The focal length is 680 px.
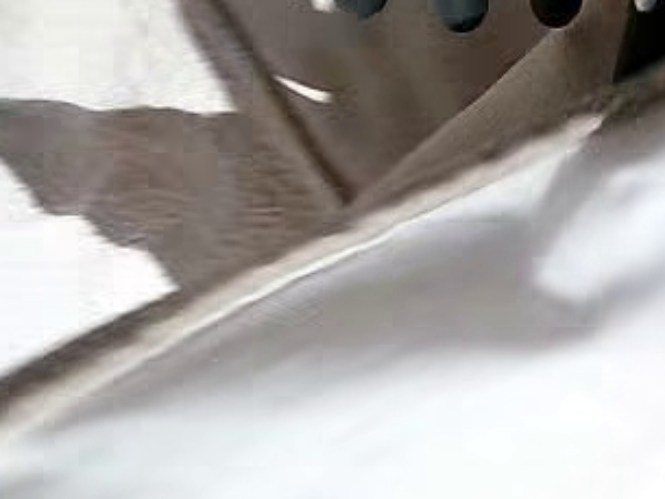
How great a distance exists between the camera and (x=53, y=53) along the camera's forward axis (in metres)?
0.35

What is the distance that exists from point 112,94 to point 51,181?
0.189 ft

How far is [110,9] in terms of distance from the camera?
0.34 metres

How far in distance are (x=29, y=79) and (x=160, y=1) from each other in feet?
0.24

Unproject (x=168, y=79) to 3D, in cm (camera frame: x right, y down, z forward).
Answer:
(-7.7, -8.3, 34.9)

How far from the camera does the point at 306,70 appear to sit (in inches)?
13.40

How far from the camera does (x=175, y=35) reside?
33.9cm

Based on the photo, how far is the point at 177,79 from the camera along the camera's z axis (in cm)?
34.9

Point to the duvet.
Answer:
(421, 412)

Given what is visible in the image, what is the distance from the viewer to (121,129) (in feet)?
1.19

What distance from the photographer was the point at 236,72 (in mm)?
344

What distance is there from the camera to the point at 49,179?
1.239 ft

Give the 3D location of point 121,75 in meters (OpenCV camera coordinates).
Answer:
(-0.098, -0.084, 0.350)
